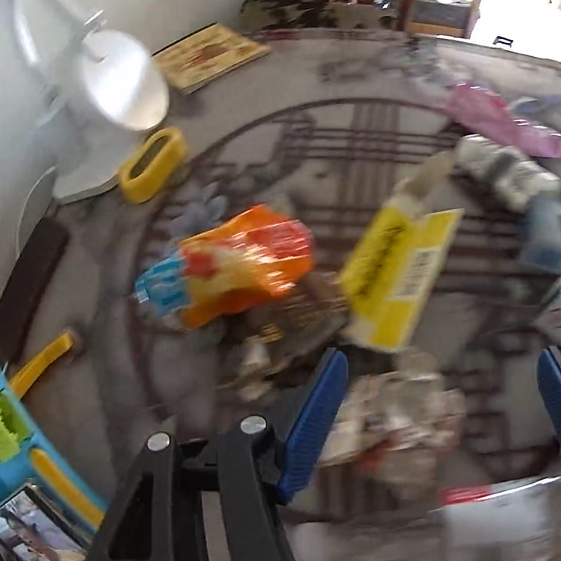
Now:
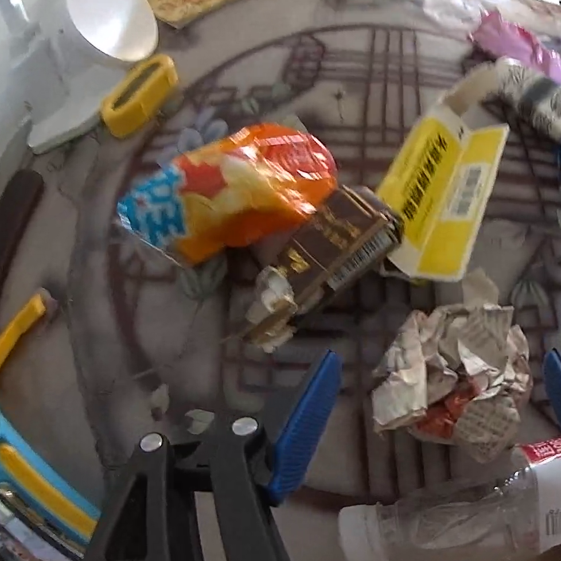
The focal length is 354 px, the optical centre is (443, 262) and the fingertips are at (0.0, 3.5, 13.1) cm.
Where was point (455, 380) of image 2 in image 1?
[385, 432]
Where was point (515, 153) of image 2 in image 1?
[476, 227]
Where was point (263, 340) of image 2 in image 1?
[248, 390]
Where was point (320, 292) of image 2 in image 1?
[290, 357]
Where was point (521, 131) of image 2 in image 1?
[485, 205]
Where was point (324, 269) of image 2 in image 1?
[293, 339]
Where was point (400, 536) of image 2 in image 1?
[344, 549]
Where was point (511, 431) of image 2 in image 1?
[428, 476]
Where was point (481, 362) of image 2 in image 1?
[406, 420]
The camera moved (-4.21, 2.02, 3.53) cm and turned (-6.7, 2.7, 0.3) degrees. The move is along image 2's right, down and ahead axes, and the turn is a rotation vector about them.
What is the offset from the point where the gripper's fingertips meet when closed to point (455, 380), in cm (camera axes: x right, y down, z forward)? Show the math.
Same point in image 1: (385, 432)
Lens distortion: too large to triangulate
Depth by eye ≈ 13.2 cm
Right of the camera ≈ 0.5 cm
Down from the camera ≈ 4.6 cm
Offset = (right, down, depth) - fingertips = (0.5, 4.6, 13.2) - (0.0, 3.5, 13.1) = (0.5, 1.1, 0.1) cm
Is that point where the fingertips would close? maybe
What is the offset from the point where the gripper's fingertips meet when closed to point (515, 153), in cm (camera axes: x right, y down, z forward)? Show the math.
Same point in image 1: (476, 227)
Lens distortion: small
Without the rotation = (476, 227) rotated by (6.7, -2.7, -0.3) degrees = (459, 185)
Shift in x = 459 - 515 = -56 px
Pixels from centre = 459 - 443 = 16 px
Depth = (focal length · move right - pixels from centre · move ahead) / shift = (354 · (-4.21) - 16 · 3.53) / (-56) = (-1490.34 - 56.48) / (-56) = -1546.82 / (-56) = 27.6 cm
Right of the camera ≈ 5.9 cm
Down from the camera ≈ -9.0 cm
Offset = (right, down, depth) - fingertips = (5.9, -9.0, 27.6) - (0.0, 3.5, 13.1) = (5.9, -12.5, 14.5) cm
Is that point where the fingertips would close? no
